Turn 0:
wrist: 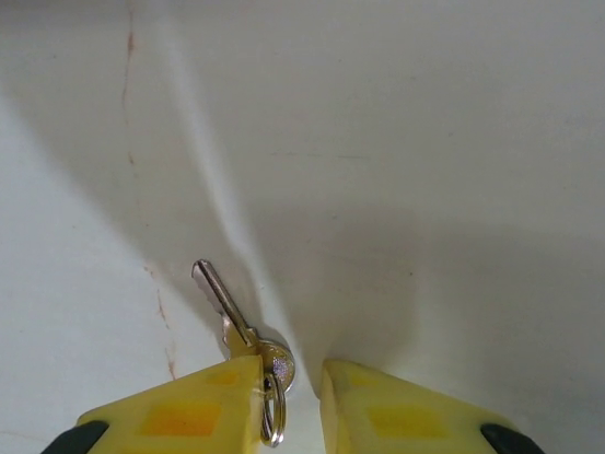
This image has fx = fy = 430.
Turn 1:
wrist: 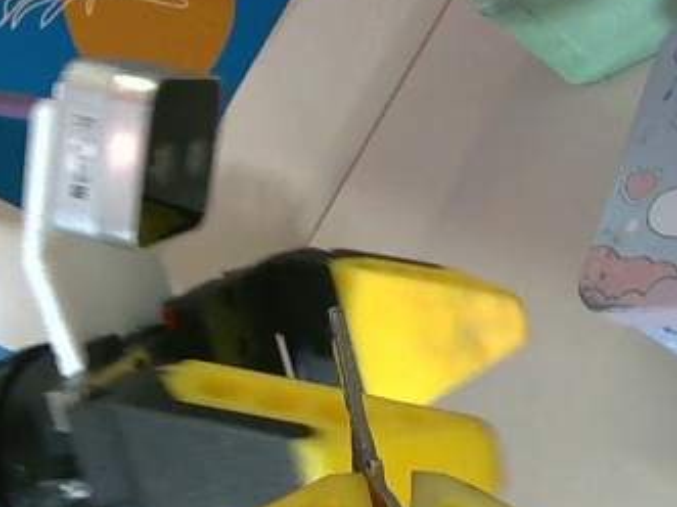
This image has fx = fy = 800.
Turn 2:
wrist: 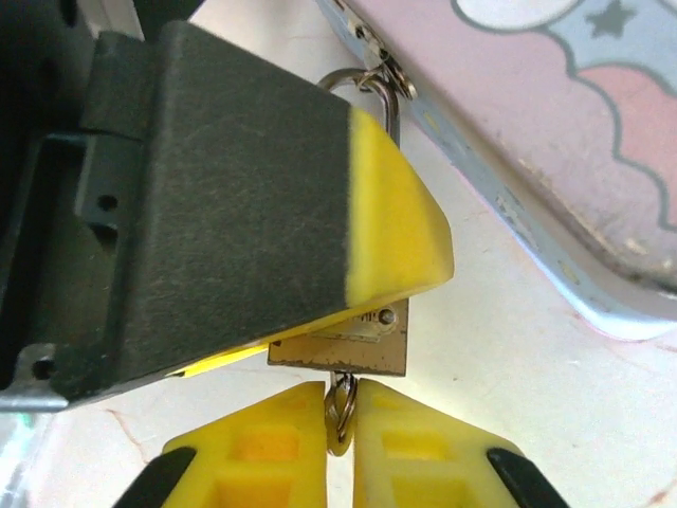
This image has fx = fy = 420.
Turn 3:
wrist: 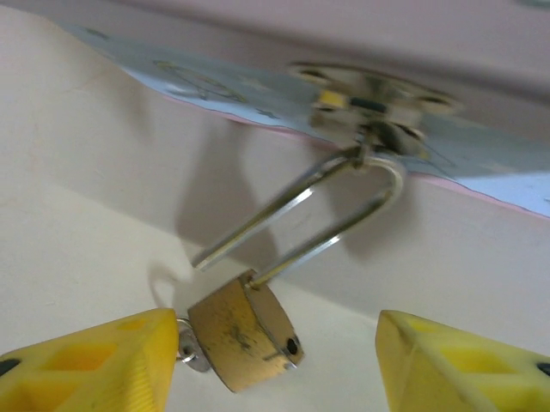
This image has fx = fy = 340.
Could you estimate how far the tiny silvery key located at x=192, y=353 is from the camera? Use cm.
11.4 cm.
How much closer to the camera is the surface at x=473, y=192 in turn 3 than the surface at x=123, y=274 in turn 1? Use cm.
11.7 cm.
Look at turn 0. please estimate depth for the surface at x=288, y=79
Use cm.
7.6 cm.
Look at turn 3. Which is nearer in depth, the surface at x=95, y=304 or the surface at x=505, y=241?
The surface at x=505, y=241.
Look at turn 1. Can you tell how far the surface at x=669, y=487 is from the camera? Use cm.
30.2 cm.
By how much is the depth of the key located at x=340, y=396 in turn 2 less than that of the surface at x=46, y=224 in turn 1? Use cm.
10.7 cm.
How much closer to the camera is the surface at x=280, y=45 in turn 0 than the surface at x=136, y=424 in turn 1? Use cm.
7.0 cm.
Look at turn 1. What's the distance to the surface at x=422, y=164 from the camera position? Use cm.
65.0 cm.
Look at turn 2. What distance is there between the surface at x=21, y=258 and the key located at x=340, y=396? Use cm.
6.2 cm.
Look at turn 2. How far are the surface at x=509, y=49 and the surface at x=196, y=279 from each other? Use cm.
5.6 cm.
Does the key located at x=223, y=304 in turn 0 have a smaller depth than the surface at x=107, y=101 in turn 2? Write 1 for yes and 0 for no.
0
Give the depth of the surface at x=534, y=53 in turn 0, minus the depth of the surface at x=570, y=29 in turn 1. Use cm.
-37.6 cm.
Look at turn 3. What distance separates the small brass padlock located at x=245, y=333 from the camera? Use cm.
9.3 cm.
